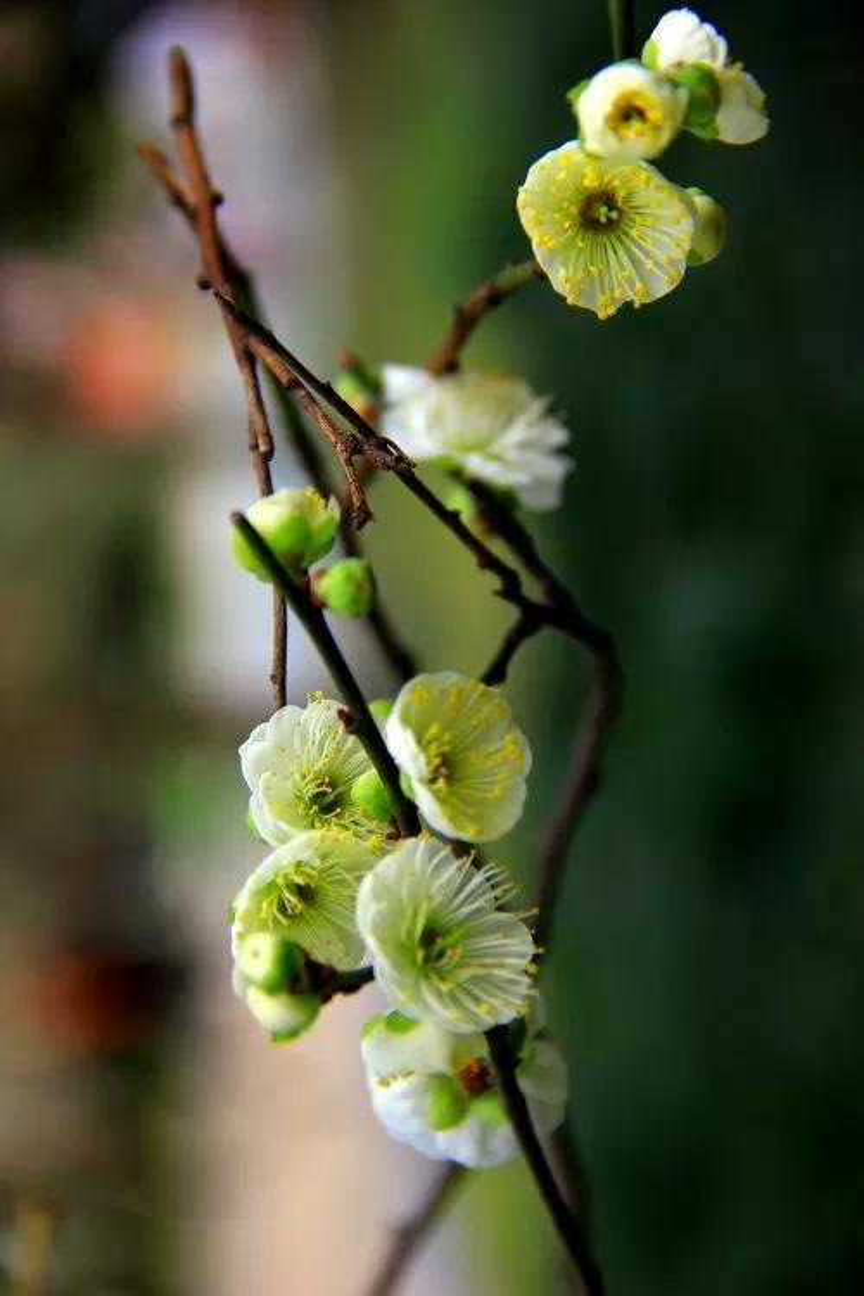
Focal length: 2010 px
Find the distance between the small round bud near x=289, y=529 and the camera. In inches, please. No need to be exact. 11 inches
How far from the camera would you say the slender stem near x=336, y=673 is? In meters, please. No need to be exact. 0.26 meters
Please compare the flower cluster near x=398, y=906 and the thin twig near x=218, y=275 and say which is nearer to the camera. The flower cluster
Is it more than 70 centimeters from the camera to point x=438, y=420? No
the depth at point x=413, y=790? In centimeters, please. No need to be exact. 26 centimeters
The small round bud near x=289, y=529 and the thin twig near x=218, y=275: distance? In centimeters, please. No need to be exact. 7 centimeters
